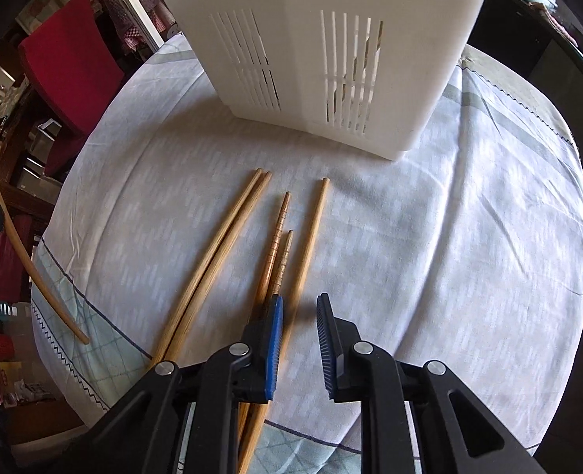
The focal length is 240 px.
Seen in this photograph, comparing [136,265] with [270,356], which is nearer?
[270,356]

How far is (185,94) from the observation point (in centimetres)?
18.6

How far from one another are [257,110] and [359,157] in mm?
75

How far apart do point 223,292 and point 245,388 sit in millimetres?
79

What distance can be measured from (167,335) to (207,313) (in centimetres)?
3.4

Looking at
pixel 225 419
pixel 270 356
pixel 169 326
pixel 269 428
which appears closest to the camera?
pixel 225 419

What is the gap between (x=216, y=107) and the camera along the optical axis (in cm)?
17.3

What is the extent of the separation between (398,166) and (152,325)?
19.4 centimetres

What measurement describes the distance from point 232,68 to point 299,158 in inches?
2.82

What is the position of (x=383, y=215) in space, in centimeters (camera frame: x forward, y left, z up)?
(13.4, -5.4, 1.3)

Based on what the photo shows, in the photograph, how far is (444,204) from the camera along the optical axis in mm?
129

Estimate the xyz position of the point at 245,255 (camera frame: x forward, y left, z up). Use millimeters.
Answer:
(139, 27, -10)

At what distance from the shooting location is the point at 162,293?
0.466 ft

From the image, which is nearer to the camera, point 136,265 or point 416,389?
point 416,389

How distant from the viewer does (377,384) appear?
0.188 ft

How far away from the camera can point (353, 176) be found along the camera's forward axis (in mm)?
141

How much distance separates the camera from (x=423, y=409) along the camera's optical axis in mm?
52

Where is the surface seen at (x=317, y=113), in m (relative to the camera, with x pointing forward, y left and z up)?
(0.127, -0.014, 0.071)

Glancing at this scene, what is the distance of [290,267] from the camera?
0.134 meters

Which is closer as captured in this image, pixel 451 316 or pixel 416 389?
pixel 416 389

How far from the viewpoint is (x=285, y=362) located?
122 mm

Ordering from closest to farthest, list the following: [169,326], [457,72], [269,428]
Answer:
[269,428] < [169,326] < [457,72]

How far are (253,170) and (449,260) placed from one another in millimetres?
135
